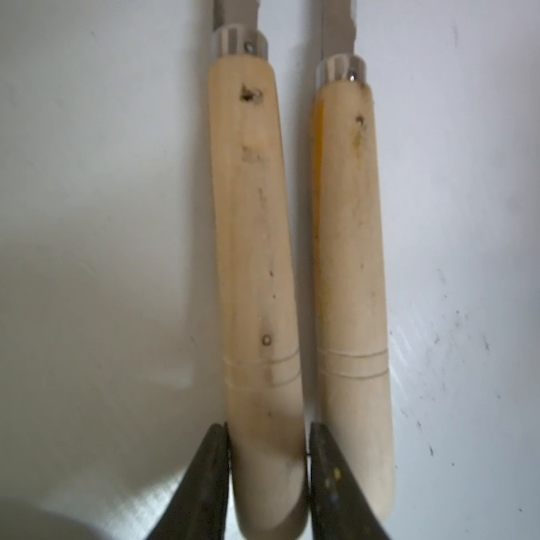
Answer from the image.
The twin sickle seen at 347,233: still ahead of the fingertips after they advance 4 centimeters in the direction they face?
No
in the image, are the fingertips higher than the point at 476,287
No
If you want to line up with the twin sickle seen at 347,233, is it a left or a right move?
right
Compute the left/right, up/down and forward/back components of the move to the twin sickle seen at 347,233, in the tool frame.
2.3 centimeters right, then 5.5 centimeters up, then 2.5 centimeters forward
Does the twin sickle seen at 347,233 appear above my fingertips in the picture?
Yes
